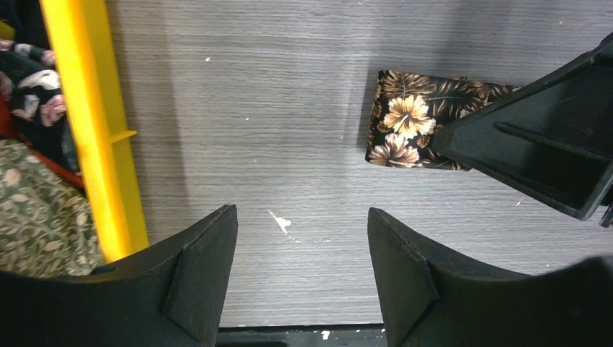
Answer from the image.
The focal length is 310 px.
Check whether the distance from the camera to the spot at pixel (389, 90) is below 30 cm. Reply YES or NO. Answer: YES
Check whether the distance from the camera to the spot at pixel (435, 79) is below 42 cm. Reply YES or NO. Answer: YES
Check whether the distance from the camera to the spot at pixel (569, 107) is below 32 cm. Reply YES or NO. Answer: YES
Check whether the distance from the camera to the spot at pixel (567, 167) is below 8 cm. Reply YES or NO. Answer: NO
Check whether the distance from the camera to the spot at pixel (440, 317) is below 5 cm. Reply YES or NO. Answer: NO
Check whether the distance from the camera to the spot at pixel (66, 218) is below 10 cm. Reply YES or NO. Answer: NO
